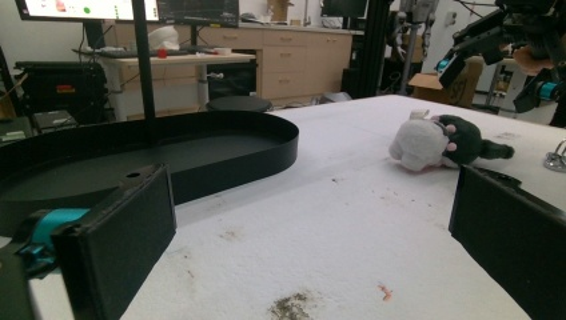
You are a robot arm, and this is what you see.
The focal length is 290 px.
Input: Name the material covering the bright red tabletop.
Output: The tabletop is white, not red.
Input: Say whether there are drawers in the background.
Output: Yes, there are wooden drawers in the background.
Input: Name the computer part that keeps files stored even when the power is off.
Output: The storage drive, such as an SSD.
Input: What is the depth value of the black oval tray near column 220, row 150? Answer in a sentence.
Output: The black oval tray near column 220, row 150 sits 35.2 centimetres from the camera.
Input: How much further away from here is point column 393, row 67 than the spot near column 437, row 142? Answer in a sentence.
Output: Measured from the camera, point column 393, row 67 sits behind the spot near column 437, row 142 by 329.8 centimetres.
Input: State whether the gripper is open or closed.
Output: The gripper is open.
